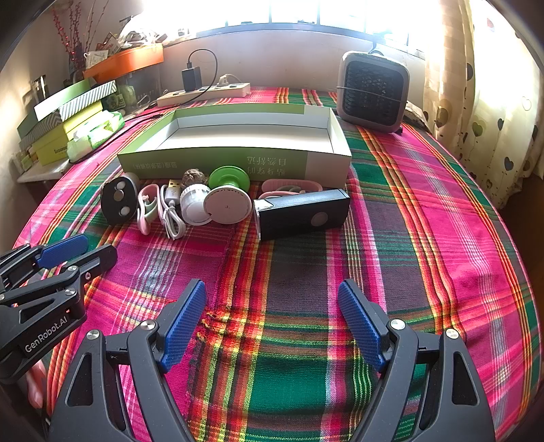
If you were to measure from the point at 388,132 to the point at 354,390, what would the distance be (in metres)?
0.357

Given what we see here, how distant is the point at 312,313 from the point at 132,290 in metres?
0.120

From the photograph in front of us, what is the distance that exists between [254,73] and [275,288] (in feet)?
2.106

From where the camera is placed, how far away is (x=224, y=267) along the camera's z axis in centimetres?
13.1

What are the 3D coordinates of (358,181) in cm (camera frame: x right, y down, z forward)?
(8.7, -4.6, 19.0)

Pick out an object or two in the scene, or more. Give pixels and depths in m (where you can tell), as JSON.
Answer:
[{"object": "white ribbed cap", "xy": [194, 204], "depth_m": 0.140}, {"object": "shallow green-and-white cardboard box", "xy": [235, 163]}, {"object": "clear end cap", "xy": [258, 219]}, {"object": "grey fan heater", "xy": [372, 90], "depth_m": 0.243}, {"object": "round white disc", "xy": [228, 206], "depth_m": 0.146}]

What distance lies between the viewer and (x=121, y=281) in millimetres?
120

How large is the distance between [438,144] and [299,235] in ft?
1.321

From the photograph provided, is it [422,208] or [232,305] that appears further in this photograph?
[422,208]

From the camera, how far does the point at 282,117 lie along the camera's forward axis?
26.8cm

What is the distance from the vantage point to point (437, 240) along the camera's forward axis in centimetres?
14.1

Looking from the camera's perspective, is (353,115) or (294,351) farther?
(353,115)

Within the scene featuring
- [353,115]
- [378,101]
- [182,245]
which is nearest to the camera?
[182,245]

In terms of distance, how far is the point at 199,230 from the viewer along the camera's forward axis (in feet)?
0.501

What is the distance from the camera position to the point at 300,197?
0.135m

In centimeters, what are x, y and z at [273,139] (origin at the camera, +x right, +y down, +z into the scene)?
(0.4, -11.1, 24.5)

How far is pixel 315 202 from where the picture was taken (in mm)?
132

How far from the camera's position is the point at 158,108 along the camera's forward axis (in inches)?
17.23
